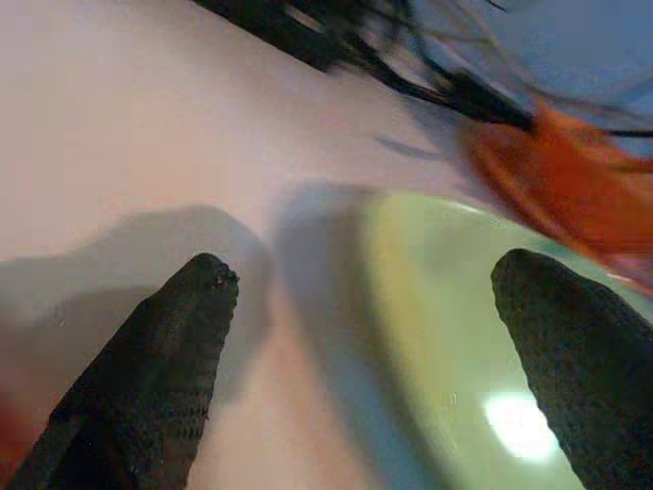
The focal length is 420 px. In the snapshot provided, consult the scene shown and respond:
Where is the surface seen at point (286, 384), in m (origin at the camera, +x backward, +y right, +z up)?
(-0.124, -0.013, -0.041)

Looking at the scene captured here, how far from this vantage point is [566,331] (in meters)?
0.077

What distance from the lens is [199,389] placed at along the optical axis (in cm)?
7.6

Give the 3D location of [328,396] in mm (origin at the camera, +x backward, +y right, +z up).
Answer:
(-128, 0, -46)

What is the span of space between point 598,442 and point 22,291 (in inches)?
5.04

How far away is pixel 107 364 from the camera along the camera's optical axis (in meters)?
0.063

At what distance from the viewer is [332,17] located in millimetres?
301

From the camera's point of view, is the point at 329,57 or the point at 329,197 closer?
the point at 329,197

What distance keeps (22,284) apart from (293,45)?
0.254 meters

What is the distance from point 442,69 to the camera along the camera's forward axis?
1.567 feet

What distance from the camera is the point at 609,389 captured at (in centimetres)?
6.6

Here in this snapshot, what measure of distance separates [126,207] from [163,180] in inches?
0.87

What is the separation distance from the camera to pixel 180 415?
6.8 cm

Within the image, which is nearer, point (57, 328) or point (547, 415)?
point (547, 415)

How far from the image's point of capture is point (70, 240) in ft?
0.392

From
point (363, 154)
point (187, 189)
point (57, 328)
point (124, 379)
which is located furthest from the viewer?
point (363, 154)

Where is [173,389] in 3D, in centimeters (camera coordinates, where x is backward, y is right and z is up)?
(-6.6, -2.4, -2.2)

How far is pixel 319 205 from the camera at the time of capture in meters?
0.191

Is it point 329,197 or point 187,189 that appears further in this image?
point 329,197

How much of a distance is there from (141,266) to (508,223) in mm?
195

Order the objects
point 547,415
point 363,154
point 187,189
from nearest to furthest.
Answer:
point 547,415
point 187,189
point 363,154

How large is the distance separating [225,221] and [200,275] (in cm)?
7.4

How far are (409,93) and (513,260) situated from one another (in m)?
0.311
